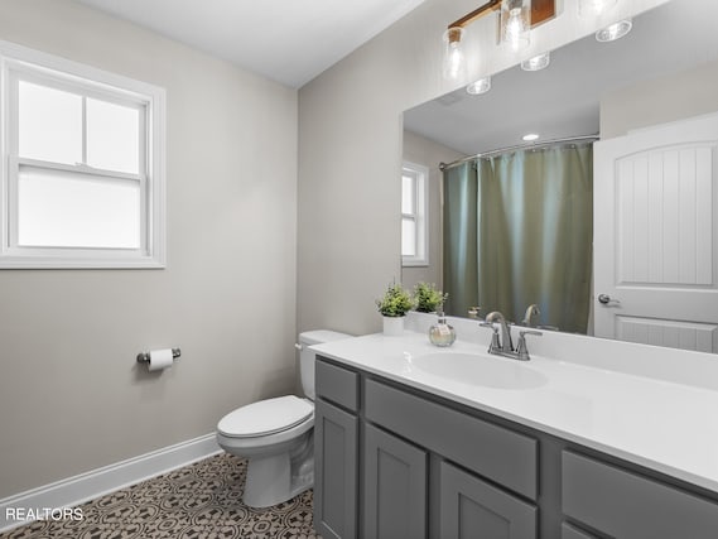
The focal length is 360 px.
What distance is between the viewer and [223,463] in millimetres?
2244

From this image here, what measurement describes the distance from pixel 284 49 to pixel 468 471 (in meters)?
2.41

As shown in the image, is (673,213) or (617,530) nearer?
(617,530)

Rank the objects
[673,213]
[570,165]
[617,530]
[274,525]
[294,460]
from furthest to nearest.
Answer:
[294,460] → [274,525] → [570,165] → [673,213] → [617,530]

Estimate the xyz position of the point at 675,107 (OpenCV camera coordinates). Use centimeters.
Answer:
(100, -51, 109)

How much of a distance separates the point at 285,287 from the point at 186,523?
146 centimetres

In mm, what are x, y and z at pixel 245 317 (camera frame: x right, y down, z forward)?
(-768, 327, 2490)

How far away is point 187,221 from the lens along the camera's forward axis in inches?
88.0

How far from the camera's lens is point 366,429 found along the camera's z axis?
132 centimetres

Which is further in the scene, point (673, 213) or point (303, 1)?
point (303, 1)

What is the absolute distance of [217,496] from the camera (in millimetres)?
1922

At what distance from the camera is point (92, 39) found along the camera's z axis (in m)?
1.92

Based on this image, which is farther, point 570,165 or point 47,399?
point 47,399

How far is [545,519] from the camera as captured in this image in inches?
32.8

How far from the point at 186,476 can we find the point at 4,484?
775mm

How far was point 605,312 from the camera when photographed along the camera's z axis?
49.1 inches

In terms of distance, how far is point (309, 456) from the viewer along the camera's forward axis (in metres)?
2.05

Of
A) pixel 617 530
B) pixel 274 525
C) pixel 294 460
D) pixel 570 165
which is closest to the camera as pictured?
pixel 617 530

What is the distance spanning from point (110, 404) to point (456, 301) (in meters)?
1.93

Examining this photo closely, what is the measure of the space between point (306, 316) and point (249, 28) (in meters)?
1.81

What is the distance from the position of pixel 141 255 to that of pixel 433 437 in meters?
1.90

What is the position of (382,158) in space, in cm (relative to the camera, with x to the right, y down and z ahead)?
(14, -63, 204)

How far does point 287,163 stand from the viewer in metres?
2.68
